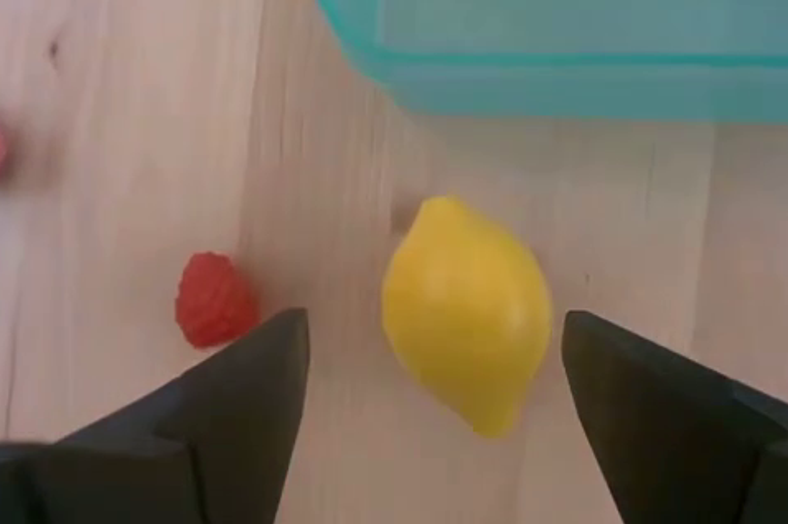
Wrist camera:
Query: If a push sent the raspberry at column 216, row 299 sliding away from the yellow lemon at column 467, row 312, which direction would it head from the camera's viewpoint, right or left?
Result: left
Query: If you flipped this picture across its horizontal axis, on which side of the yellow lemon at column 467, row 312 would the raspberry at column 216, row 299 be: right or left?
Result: left
